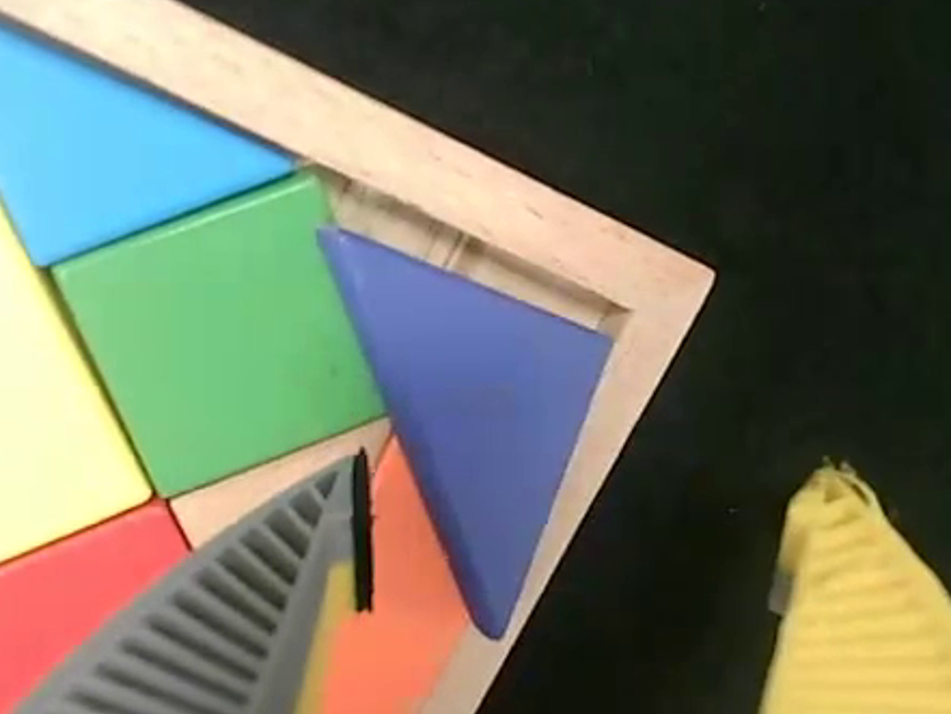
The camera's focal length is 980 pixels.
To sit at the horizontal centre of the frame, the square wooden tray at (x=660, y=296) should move left.
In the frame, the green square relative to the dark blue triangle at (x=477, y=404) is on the left.
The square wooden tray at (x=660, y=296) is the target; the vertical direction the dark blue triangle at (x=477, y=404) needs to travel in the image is up.
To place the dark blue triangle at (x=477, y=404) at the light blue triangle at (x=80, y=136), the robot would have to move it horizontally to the left in the image.
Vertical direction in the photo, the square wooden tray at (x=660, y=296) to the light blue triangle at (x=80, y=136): up.
